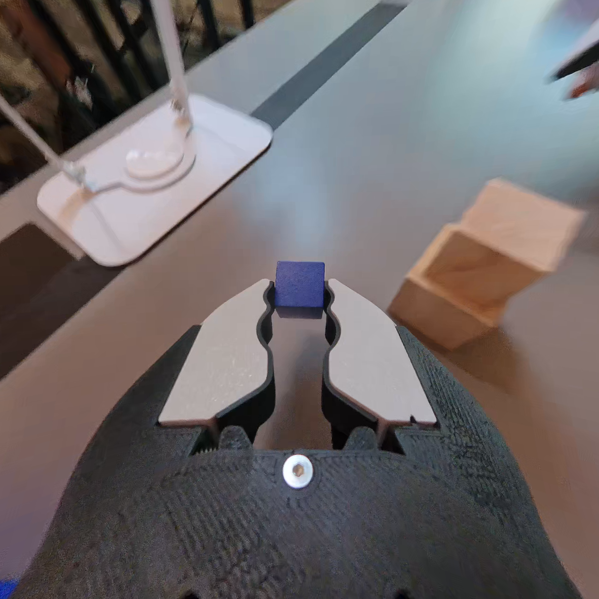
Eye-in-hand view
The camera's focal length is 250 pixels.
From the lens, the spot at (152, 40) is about 197 cm away.
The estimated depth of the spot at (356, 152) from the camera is 27 cm.
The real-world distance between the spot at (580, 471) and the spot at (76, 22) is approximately 401 cm.
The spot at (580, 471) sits 14 cm from the camera.
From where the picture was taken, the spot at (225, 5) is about 221 cm away.
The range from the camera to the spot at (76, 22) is 227 cm.
